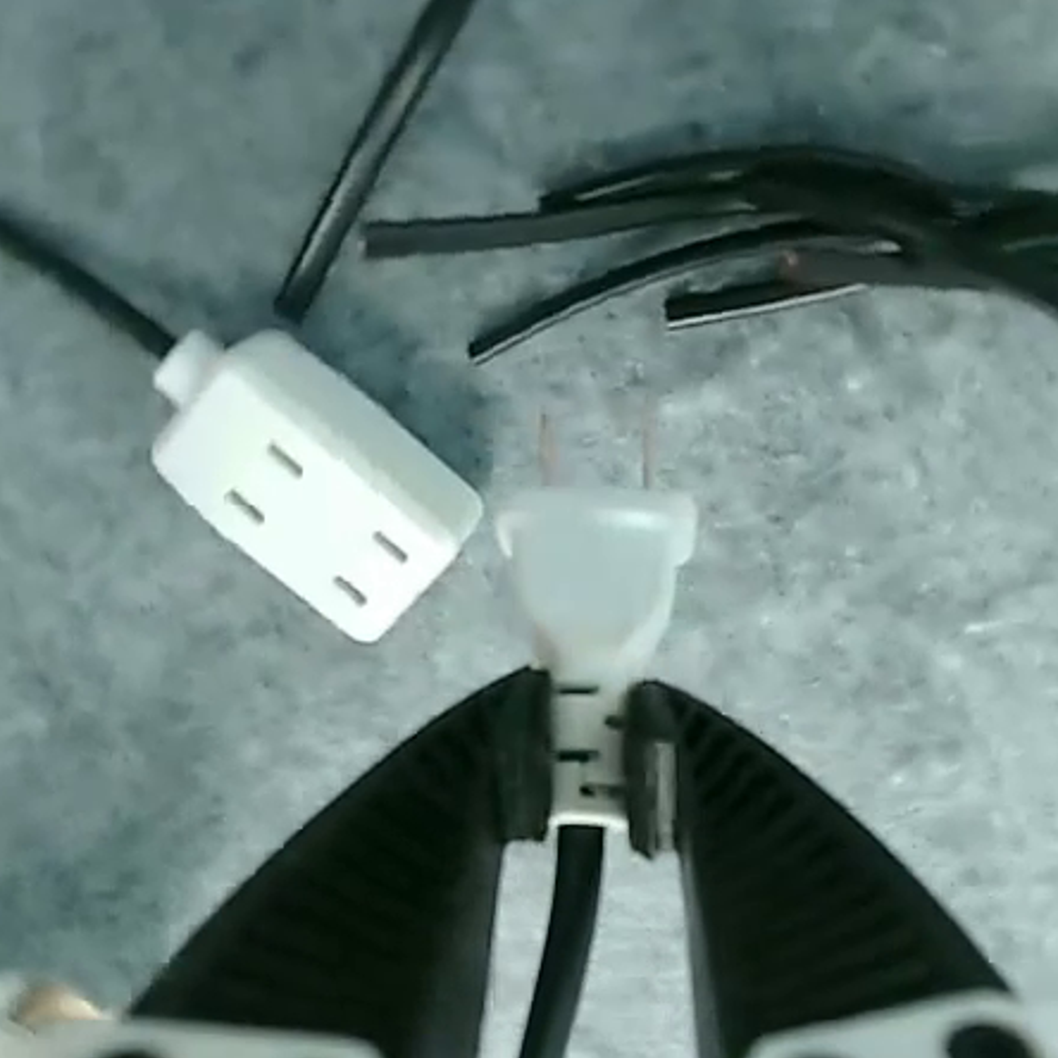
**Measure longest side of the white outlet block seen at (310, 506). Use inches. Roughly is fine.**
It's 2 inches long.

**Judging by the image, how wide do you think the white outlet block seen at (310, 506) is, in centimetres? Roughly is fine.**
Looks like 3 centimetres.

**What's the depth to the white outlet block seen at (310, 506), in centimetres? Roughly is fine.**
Around 18 centimetres.

